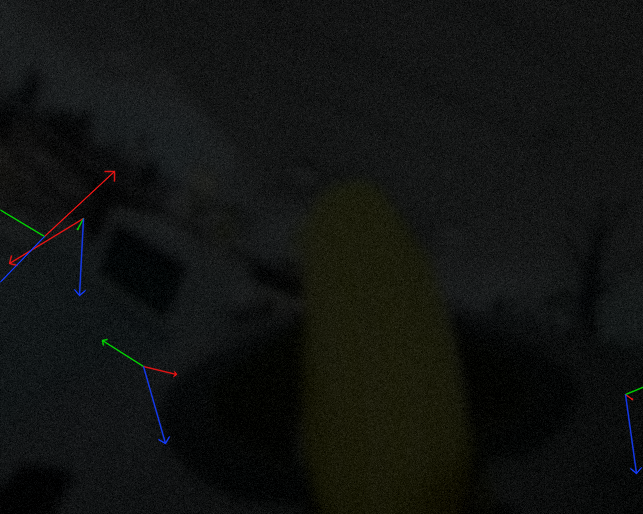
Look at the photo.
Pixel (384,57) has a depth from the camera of 2.4 m.
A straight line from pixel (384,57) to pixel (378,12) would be 0.6 m long.
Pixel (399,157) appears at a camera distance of 4.3 m.
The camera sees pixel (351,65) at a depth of 2.7 m.
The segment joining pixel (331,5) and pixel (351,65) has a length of 0.9 m.
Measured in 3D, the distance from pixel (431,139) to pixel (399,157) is 0.9 m.
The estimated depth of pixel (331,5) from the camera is 1.9 m.
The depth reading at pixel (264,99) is 4.3 m.
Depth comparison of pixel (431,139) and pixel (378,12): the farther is pixel (431,139).
